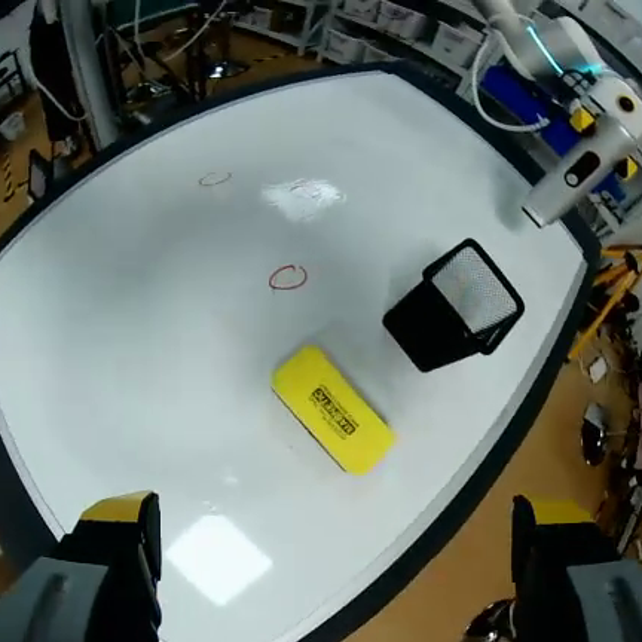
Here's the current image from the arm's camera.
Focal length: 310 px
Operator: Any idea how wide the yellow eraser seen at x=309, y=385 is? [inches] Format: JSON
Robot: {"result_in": 2.0}
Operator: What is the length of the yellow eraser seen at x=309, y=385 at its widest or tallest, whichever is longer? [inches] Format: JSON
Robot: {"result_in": 4.4}
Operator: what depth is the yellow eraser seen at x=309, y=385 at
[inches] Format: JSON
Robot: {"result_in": 9.9}
